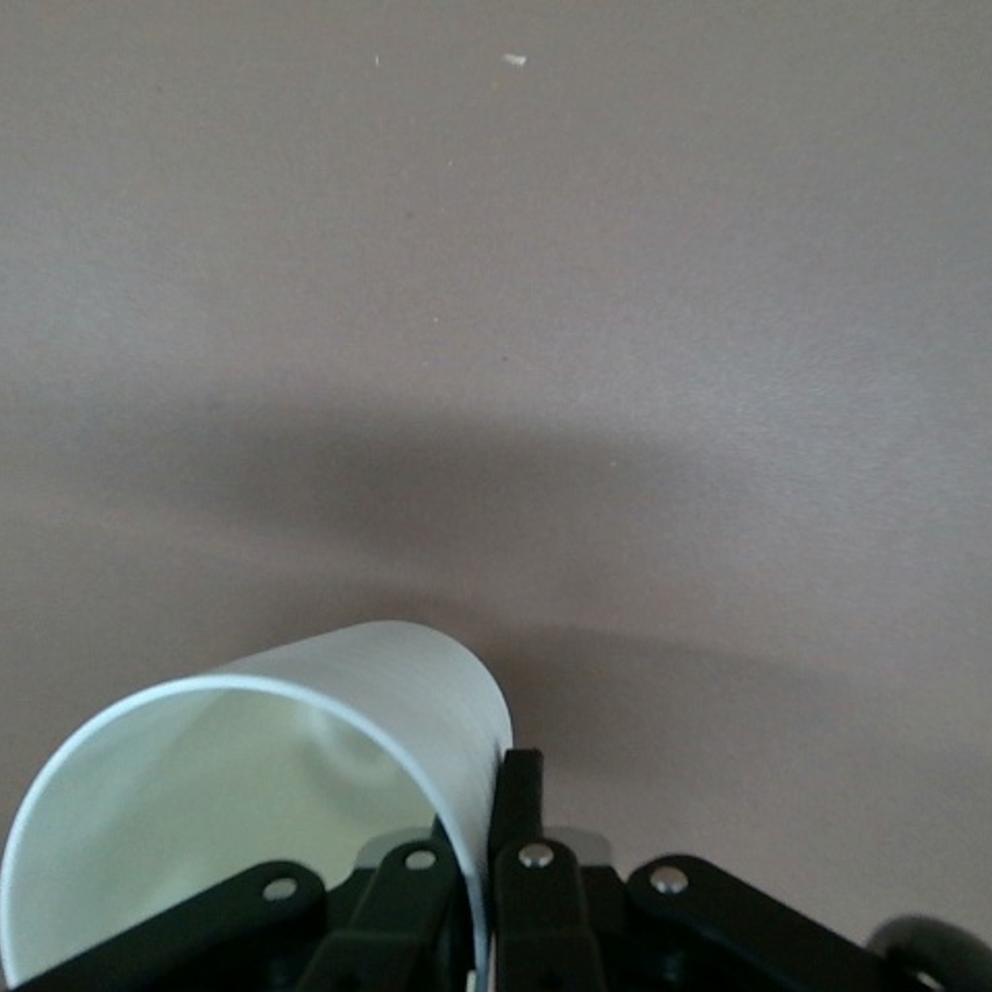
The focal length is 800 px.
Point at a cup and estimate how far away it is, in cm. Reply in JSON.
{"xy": [321, 745], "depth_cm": 20.7}
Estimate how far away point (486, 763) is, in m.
0.15
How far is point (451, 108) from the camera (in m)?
0.22
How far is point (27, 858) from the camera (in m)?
0.12
